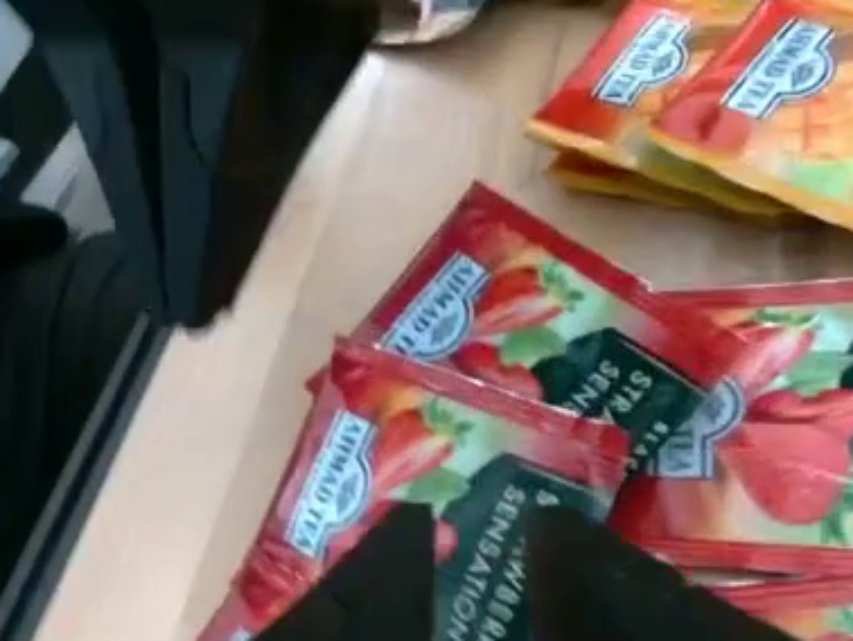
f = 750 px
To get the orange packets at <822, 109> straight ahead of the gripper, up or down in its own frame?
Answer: Up.
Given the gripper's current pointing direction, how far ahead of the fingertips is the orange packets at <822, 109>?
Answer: Approx. 3.3 in.
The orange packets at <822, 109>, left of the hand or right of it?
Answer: Right.
